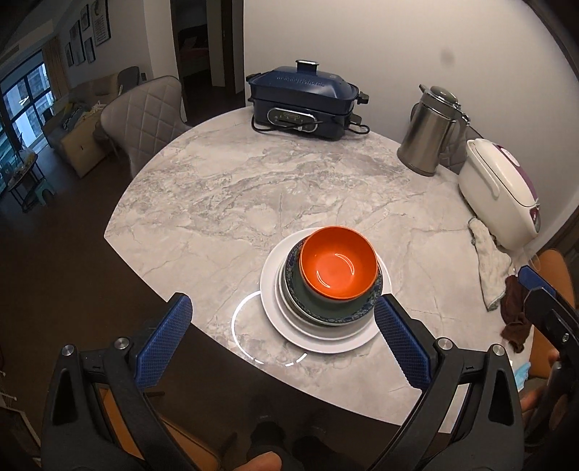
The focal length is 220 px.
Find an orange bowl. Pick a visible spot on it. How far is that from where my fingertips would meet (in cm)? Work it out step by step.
Where the fingertips would meet: at (282, 291), depth ≈ 13.1 cm
Orange bowl: at (338, 263), depth ≈ 34.9 cm
Forward = object depth − fingertip depth = 34.9 − 13.1 = 21.8 cm
Right of the fingertips ≈ 9.0 cm
Down from the fingertips ≈ 1.4 cm
Total distance = √(forward² + right² + down²) = √(21.8² + 9.0² + 1.4²) = 23.6 cm
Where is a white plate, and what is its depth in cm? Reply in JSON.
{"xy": [268, 282], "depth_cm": 36.0}
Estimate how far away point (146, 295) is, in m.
1.150
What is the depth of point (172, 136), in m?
1.020
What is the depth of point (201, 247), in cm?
42.0
